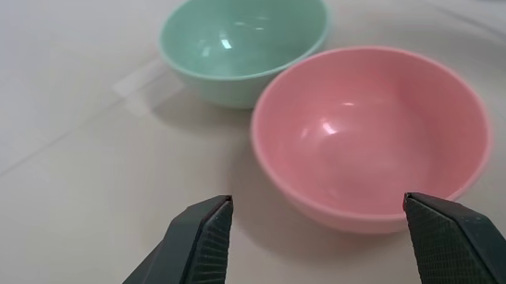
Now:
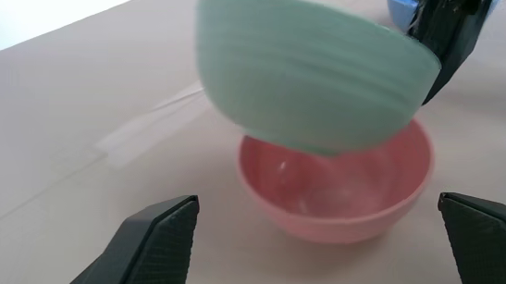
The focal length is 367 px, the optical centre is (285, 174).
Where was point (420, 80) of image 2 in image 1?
moved
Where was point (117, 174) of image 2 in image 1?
[139, 124]
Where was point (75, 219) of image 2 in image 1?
[95, 172]
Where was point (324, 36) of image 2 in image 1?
moved
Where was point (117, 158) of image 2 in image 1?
[141, 105]
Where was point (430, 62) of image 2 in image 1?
moved
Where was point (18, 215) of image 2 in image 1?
[40, 161]
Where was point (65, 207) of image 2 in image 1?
[86, 157]
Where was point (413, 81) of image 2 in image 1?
moved
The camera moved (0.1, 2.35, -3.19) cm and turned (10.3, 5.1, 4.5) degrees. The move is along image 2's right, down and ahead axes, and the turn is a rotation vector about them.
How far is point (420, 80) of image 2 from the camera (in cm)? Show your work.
Same point in image 1: it moved, so can't triangulate
Depth ~ 17.4 cm
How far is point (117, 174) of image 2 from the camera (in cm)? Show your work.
Same point in image 1: (139, 124)
Lens distortion: small
Without the rotation = (139, 124) rotated by (-10.3, -5.1, -4.5) degrees = (100, 203)
Parallax in y = 203 - 174 = 29 px
Pixels from centre = 203 - 174 = 29 px
Depth = (focal length * move down - pixels from centre * move ahead) / parallax = (367 * 2.35 - 29 * (-3.19)) / 29 = (862.45 - (-92.51)) / 29 = 954.96 / 29 = 32.9 cm
